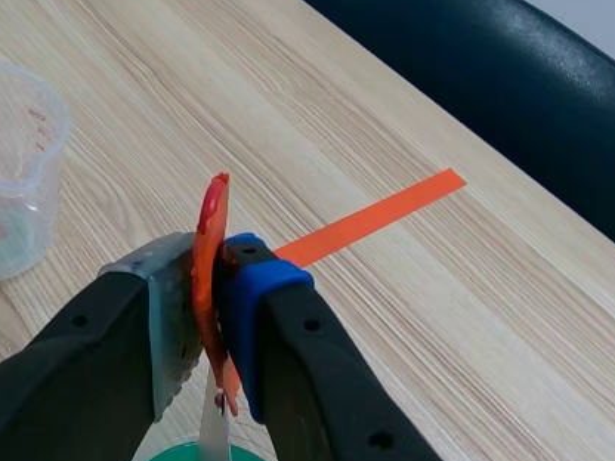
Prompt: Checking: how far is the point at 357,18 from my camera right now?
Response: The point at 357,18 appears at a camera distance of 598 millimeters.

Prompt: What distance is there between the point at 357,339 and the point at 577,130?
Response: From the point at 357,339 to the point at 577,130 it is 303 millimeters.

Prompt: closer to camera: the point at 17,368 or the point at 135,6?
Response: Checking the point at 17,368 against the point at 135,6, the one with less depth is the point at 17,368.

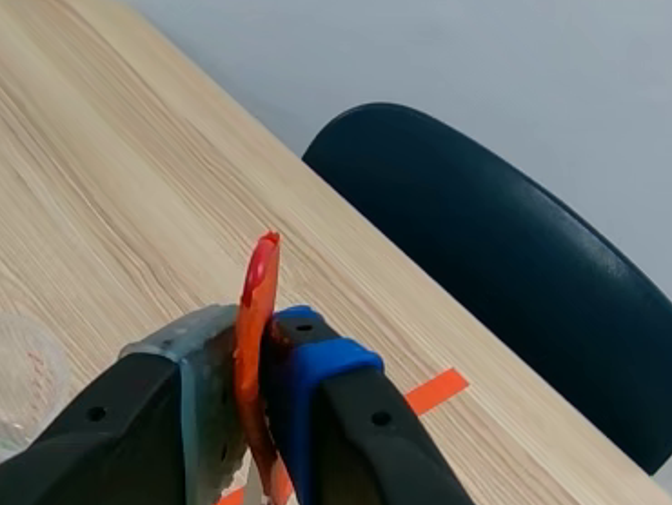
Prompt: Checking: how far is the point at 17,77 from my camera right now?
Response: The point at 17,77 appears at a camera distance of 695 millimeters.

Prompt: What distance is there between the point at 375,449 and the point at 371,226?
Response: From the point at 375,449 to the point at 371,226 it is 589 millimeters.

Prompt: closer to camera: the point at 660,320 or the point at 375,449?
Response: Checking the point at 660,320 against the point at 375,449, the one with less depth is the point at 375,449.

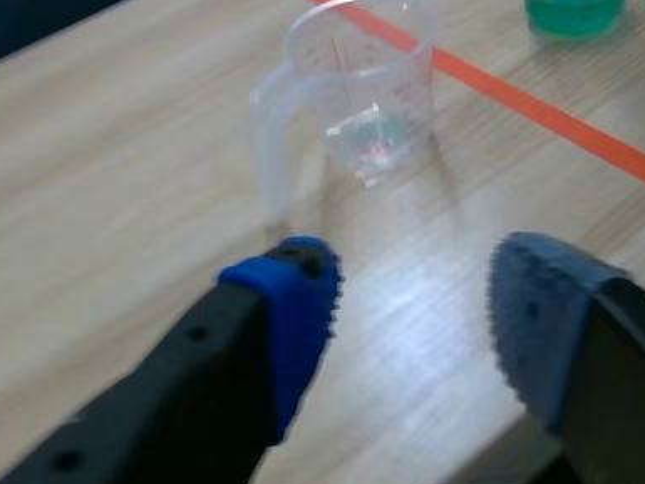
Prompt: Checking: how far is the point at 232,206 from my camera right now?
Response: The point at 232,206 appears at a camera distance of 441 millimeters.

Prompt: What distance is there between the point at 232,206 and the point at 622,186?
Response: From the point at 232,206 to the point at 622,186 it is 245 millimeters.

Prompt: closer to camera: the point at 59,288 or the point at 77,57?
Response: Checking the point at 59,288 against the point at 77,57, the one with less depth is the point at 59,288.

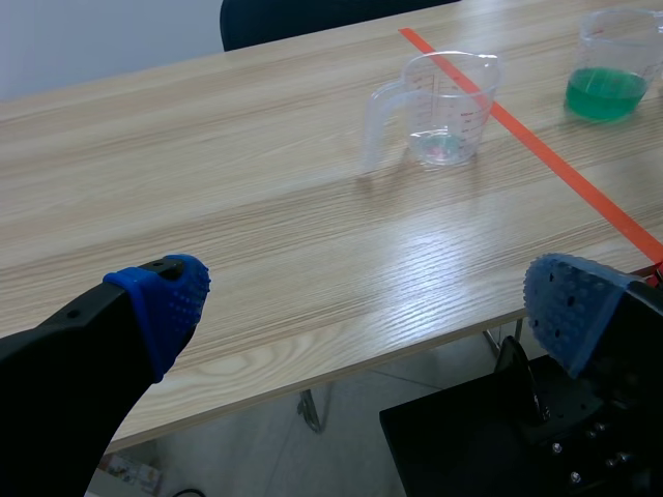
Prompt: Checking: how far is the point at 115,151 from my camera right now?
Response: The point at 115,151 appears at a camera distance of 496 millimeters.

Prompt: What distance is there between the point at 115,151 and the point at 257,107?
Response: From the point at 115,151 to the point at 257,107 it is 185 millimeters.

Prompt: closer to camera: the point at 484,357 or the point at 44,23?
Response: Checking the point at 484,357 against the point at 44,23, the one with less depth is the point at 44,23.

